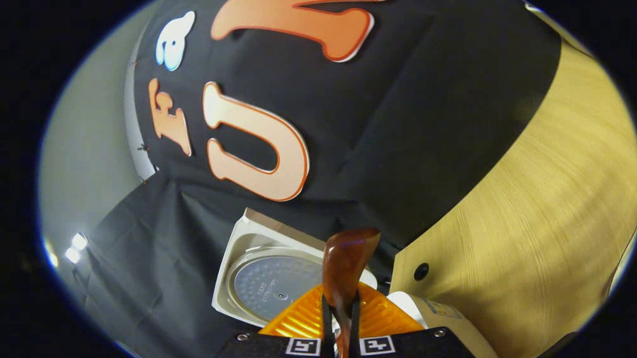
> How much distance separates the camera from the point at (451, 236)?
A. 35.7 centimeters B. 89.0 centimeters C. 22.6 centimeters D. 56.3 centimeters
A. 35.7 centimeters
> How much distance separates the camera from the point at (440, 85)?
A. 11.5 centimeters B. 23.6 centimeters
B. 23.6 centimeters
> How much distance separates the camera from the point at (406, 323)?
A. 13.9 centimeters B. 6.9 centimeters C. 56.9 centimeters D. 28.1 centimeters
B. 6.9 centimeters
